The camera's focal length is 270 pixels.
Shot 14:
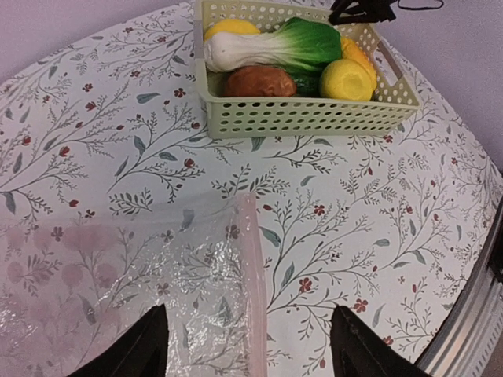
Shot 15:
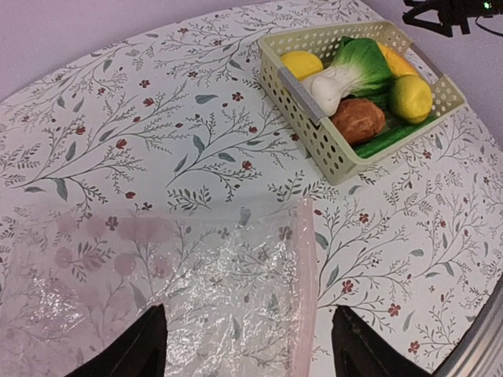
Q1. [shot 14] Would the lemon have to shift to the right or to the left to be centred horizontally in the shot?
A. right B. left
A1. B

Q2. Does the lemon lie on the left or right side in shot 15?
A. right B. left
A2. A

